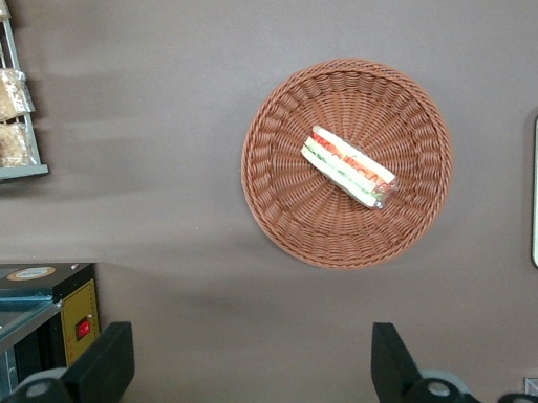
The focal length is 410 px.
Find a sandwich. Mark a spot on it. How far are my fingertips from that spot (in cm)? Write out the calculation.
Where the fingertips would meet: at (255, 329), depth ≈ 16.3 cm
Sandwich: at (351, 166), depth ≈ 52.6 cm
Ahead = object depth - fingertip depth = 52.6 - 16.3 = 36.3 cm
Right of the fingertips ≈ 9.7 cm
Down from the fingertips ≈ -9.4 cm
Distance = √(ahead² + right² + down²) = √(36.3² + 9.7² + (-9.4)²) = 38.7 cm
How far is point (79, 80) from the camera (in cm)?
61.3
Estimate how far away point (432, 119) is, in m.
0.557
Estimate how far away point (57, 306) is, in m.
0.535
